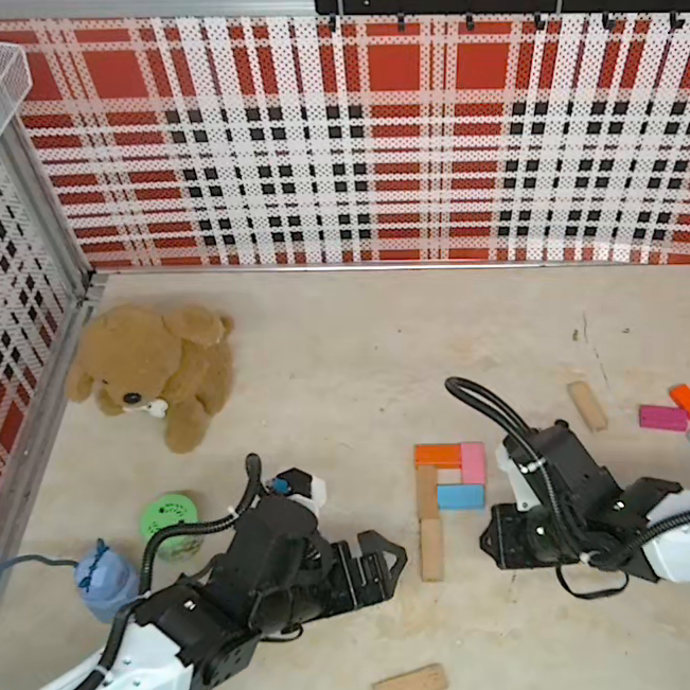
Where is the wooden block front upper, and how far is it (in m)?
(432, 529), 0.949 m
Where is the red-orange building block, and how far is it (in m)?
(682, 393), 1.075 m
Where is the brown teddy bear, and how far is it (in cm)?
(175, 366), 95.7 cm
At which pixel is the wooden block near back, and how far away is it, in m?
(594, 413), 1.056 m
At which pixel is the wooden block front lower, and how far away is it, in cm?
(409, 685), 83.0 cm
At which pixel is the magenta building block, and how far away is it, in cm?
(648, 413), 105.8 cm
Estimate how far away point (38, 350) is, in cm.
116.8
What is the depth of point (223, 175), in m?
1.143
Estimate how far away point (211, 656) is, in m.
0.588
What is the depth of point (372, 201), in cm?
119.4
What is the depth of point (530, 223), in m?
1.237
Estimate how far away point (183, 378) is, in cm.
99.1
